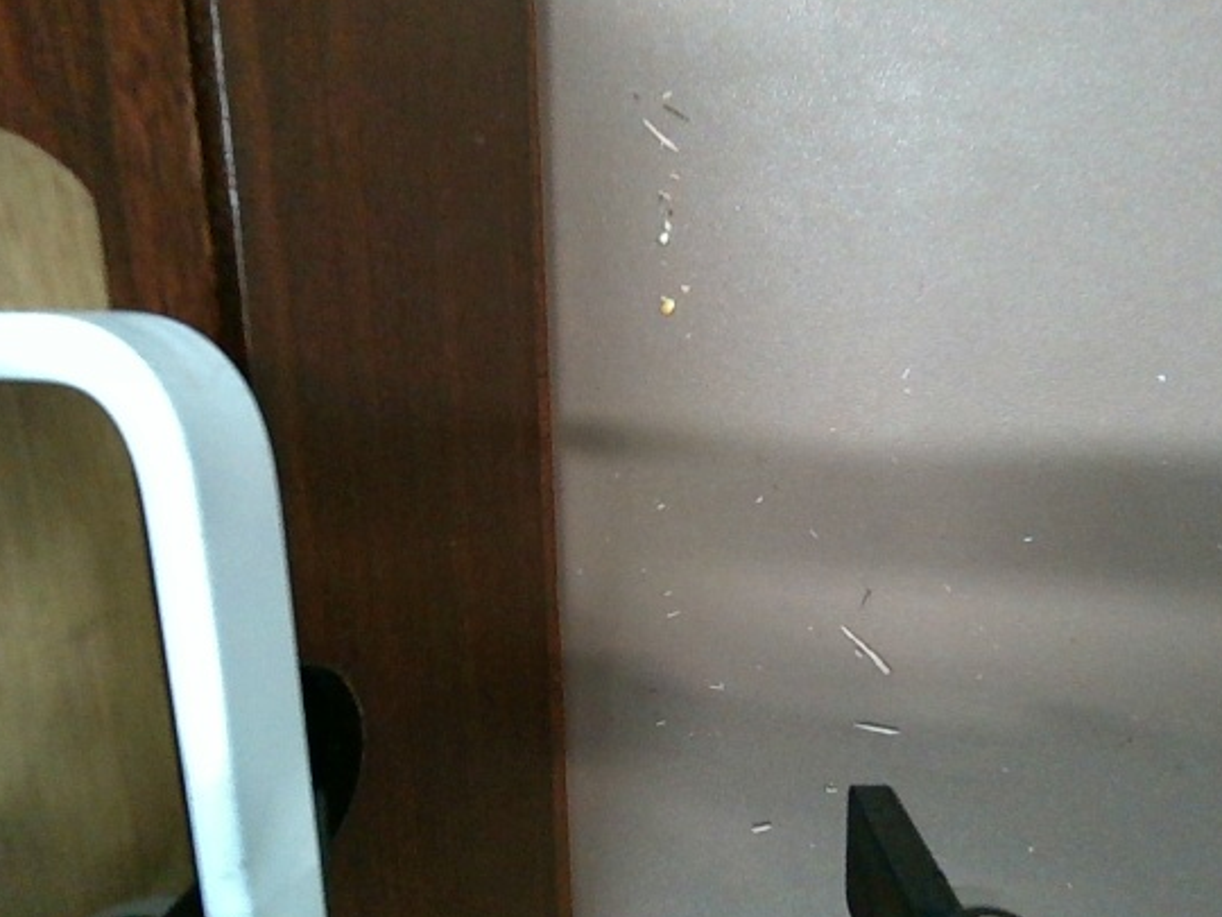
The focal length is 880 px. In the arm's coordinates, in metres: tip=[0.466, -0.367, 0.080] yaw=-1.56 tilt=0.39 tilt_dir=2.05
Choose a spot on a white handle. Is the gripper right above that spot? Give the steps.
White handle: at (182, 410)
Spot straight below the gripper: (720, 629)
Gap right in the picture ≈ -0.016 m
Gap up in the picture ≈ 0.088 m
Picture right, in the arm's axes = (cos(yaw), sin(yaw)) = (cos(-1.56), sin(-1.56)) = (0.011, -1.000)
Picture up, in the arm's axes = (-sin(yaw), cos(yaw)) = (1.000, 0.011)
Move = gap right × picture right + gap up × picture up = -0.016 × (0.011, -1.000) + 0.088 × (1.000, 0.011) = (0.088, 0.017) m
New position = tip + move = (0.466, -0.367) + (0.088, 0.017) = (0.554, -0.350) m
Distance to move = √(0.088² + 0.017²) = 0.090 m
Lined up (within 0.02 m)? 0.090 ≥ 0.02, so no
